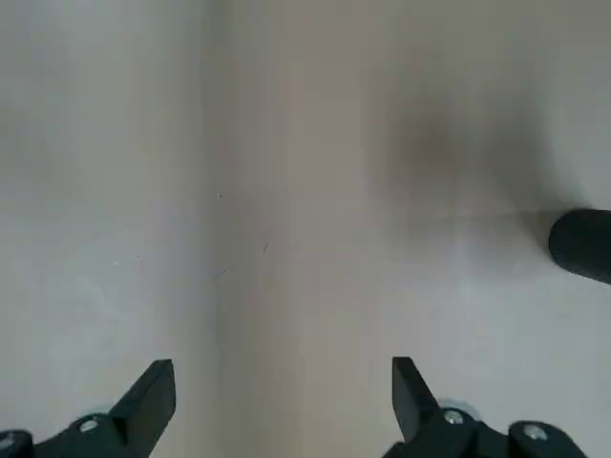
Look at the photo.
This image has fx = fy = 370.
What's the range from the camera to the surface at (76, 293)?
56.0 cm.
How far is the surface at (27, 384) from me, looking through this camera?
57.7 cm.
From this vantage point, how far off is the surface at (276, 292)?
55.2 cm.
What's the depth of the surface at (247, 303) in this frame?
55.5 cm.
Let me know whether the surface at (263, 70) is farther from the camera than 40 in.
No.
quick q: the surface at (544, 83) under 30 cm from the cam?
No.
